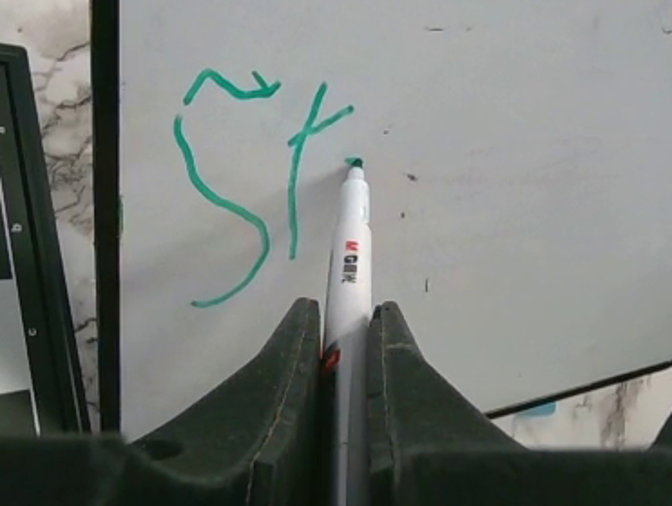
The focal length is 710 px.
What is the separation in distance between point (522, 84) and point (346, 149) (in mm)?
61

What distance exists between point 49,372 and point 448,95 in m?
0.153

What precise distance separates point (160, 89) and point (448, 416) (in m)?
0.119

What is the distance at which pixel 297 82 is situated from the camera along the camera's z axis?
0.188 meters

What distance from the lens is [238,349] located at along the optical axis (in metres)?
0.236

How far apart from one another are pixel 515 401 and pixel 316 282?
0.147m

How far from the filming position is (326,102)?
195mm

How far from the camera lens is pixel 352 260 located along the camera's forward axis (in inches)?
6.13

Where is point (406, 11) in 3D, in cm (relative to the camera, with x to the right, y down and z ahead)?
(1.9, -6.5, 18.7)

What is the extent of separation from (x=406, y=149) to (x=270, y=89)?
5.0 centimetres

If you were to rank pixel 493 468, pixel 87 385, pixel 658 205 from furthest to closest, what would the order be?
pixel 658 205, pixel 87 385, pixel 493 468

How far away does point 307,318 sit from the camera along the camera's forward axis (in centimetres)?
13.8

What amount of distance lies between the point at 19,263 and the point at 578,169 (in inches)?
7.70

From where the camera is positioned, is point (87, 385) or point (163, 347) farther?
point (87, 385)

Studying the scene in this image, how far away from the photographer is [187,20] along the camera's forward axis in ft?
0.546

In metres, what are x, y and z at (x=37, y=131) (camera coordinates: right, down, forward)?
(-0.105, -0.043, 0.255)

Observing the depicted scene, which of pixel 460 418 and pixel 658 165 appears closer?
pixel 460 418

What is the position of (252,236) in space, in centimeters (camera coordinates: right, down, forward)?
(-2.4, -0.5, 21.2)

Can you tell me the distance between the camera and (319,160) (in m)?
0.206

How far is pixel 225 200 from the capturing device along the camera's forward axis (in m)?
0.201

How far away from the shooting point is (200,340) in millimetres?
227

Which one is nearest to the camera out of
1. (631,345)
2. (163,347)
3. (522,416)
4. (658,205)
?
(163,347)

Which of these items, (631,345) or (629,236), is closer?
(629,236)
